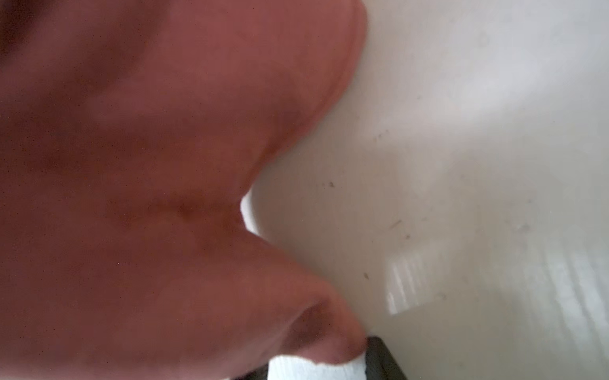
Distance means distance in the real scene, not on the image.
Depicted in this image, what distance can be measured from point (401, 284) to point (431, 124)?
0.049m

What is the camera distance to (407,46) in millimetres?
81

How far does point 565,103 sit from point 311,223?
8.0cm

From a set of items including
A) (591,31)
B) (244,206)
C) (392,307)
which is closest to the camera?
(591,31)

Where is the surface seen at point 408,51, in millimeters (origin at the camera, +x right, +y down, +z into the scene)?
(32, -39, 81)

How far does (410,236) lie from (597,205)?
1.79 inches

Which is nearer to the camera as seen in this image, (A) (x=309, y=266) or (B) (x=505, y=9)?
(B) (x=505, y=9)

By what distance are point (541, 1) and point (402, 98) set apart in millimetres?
37

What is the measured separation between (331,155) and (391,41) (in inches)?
1.51

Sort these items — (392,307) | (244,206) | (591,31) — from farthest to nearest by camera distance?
(244,206), (392,307), (591,31)

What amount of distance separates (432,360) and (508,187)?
0.186 ft

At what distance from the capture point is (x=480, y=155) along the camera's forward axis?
0.074m

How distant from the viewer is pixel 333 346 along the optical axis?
91 mm

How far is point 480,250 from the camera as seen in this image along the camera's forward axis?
0.075 metres

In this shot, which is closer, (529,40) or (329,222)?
(529,40)

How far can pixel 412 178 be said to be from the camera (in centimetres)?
8.3

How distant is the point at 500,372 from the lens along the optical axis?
2.92 inches

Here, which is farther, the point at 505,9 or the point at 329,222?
the point at 329,222

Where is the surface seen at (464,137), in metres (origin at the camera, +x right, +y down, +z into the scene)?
(0.046, -0.014, 0.075)

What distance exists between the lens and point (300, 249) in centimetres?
10.5

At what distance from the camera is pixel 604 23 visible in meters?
0.059

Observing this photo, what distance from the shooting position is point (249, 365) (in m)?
0.073

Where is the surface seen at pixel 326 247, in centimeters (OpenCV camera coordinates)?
(0.9, 2.1, 10.0)
